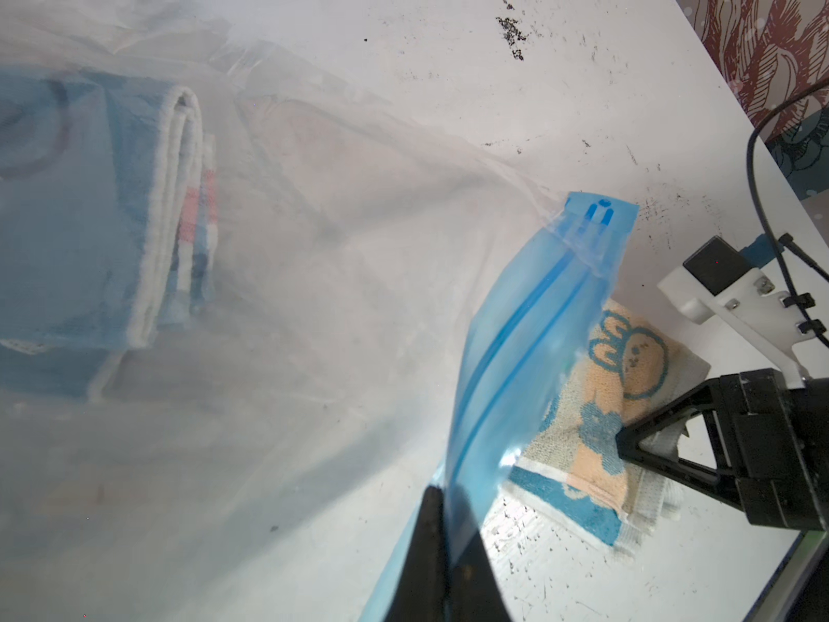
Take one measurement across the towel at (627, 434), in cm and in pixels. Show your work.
Physical span: about 14.8 cm
Edges: (574, 531), (678, 344)
Span in pixels = sqrt((678 - 574)^2 + (531 - 344)^2) = 214 px
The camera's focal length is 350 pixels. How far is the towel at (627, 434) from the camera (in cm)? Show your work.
Distance = focal length * physical span / span in pixels = 350 * 14.8 / 214 = 24.2 cm
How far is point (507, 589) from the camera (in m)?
0.212
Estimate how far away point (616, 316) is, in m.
0.268
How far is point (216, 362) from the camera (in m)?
0.195
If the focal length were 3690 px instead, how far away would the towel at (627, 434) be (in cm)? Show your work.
Distance = focal length * physical span / span in pixels = 3690 * 14.8 / 214 = 255.2 cm
